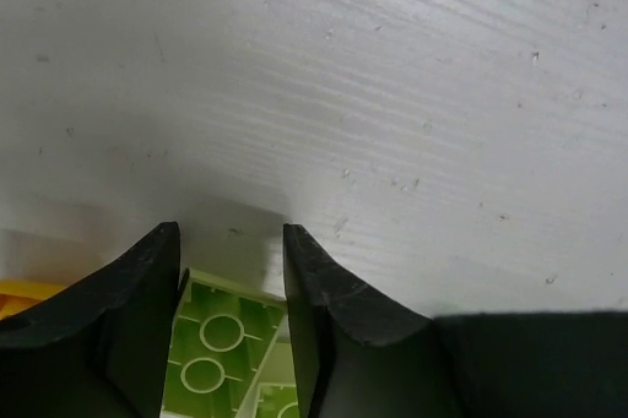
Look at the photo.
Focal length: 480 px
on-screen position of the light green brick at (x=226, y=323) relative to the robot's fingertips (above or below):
below
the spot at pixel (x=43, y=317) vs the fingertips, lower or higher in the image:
lower
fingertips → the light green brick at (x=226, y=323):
0.027 m
